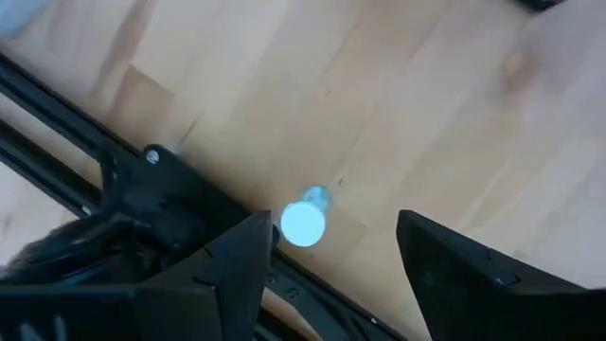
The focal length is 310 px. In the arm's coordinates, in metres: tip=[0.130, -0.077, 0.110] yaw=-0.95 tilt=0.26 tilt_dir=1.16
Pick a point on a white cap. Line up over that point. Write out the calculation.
White cap: pixel (304, 219)
Where the gripper would land: (342, 176)
Gap right in the image ≈ -0.021 m
Gap up in the image ≈ -0.018 m
Image right, in the arm's axes = (cos(yaw), sin(yaw)) = (cos(-0.95), sin(-0.95)) = (0.582, -0.813)
Image up, in the arm's axes = (-sin(yaw), cos(yaw)) = (0.813, 0.582)
Move = gap right × image right + gap up × image up = -0.021 × (0.582, -0.813) + (-0.018) × (0.813, 0.582) = (-0.027, 0.007) m
Goal = tip + move = (0.130, -0.077) + (-0.027, 0.007) = (0.103, -0.070) m
Distance to move = √((-0.027)² + 0.007²) = 0.028 m
Already lined up (within 0.02 m)? 0.028 ≥ 0.02, so no
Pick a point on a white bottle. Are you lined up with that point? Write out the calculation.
White bottle: pixel (17, 19)
Where the gripper would land: (342, 176)
Gap right in the image ≈ -0.272 m
Gap up in the image ≈ 0.130 m
Image right, in the arm's axes = (cos(yaw), sin(yaw)) = (cos(-0.95), sin(-0.95)) = (0.582, -0.813)
Image up, in the arm's axes = (-sin(yaw), cos(yaw)) = (0.813, 0.582)
Move = gap right × image right + gap up × image up = -0.272 × (0.582, -0.813) + 0.130 × (0.813, 0.582) = (-0.053, 0.297) m
Goal = tip + move = (0.130, -0.077) + (-0.053, 0.297) = (0.077, 0.220) m
Distance to move = √((-0.053)² + 0.297²) = 0.302 m
Lined up (within 0.02 m)? 0.302 ≥ 0.02, so no
